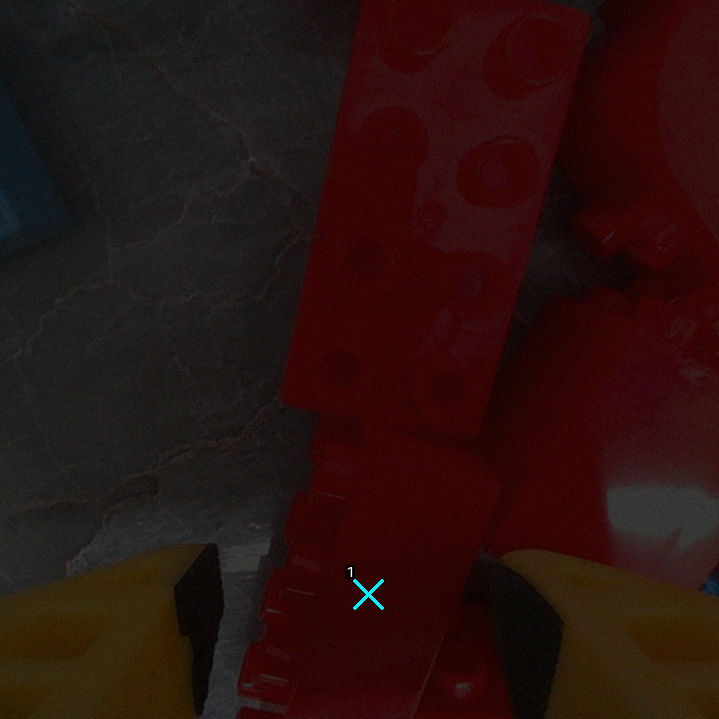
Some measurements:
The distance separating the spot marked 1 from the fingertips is 4 mm.
